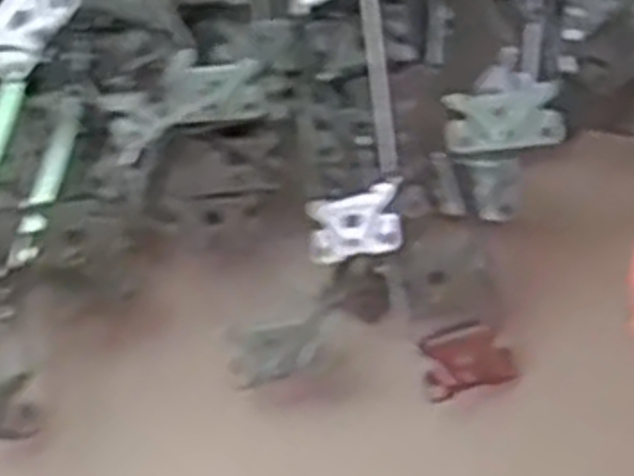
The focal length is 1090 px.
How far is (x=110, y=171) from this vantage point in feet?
1.20

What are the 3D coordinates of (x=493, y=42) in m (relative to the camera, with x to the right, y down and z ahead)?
(0.060, -0.067, 0.375)

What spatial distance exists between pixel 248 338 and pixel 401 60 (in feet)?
0.36

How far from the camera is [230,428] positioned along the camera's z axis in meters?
0.36

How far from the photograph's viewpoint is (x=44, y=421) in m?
0.35

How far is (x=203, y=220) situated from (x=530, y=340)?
11.6cm

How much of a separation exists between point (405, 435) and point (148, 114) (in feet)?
0.44

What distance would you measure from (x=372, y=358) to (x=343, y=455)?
1.30 inches

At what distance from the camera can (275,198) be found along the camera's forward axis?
1.218ft

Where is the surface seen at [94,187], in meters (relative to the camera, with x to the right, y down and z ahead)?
(-0.075, -0.017, 0.361)

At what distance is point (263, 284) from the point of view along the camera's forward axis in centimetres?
36.4

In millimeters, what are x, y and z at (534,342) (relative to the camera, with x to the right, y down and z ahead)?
(72, 34, 367)

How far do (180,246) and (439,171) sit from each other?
92 mm

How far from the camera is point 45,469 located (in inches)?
13.60

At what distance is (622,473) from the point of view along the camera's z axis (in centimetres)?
35.8

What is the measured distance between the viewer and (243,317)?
1.181 feet

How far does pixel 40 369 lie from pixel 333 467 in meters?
0.10

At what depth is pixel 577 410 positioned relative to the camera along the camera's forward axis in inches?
14.32
